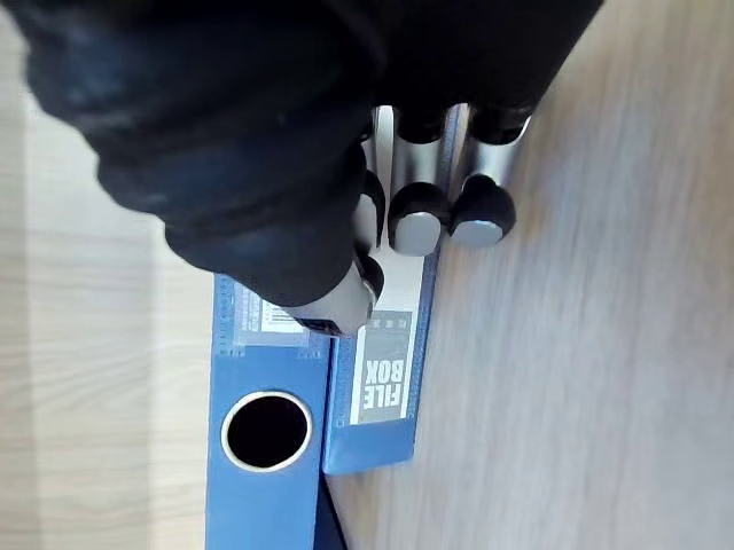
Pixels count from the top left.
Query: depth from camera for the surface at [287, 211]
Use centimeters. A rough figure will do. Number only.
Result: 7
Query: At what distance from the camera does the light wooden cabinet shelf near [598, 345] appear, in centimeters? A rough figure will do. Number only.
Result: 11
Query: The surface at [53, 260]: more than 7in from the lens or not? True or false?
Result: true
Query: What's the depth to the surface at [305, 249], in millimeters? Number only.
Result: 77
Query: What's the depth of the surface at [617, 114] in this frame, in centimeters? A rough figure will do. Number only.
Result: 10
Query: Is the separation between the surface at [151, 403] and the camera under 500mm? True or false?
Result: true
